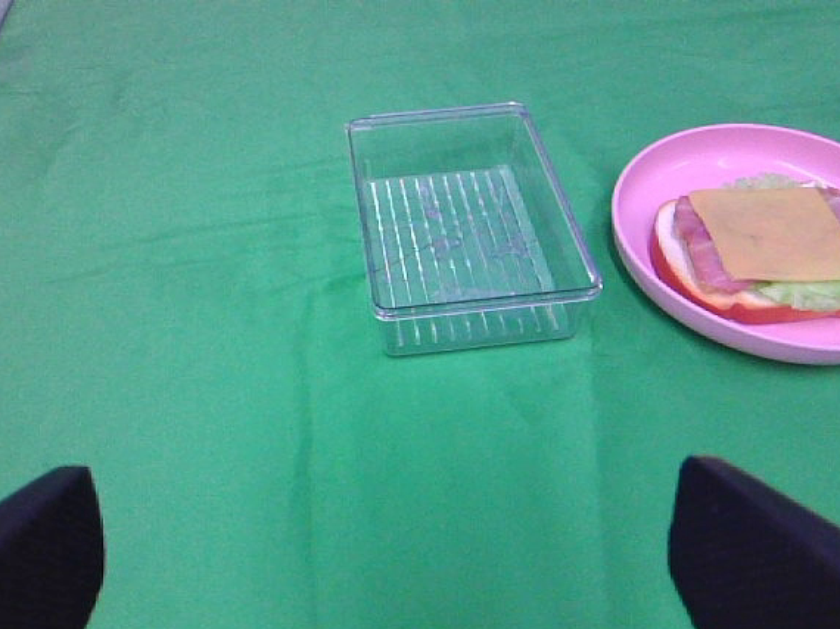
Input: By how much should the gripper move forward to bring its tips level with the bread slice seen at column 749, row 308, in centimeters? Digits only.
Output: 31
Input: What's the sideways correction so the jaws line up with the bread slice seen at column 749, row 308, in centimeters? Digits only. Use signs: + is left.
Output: -22
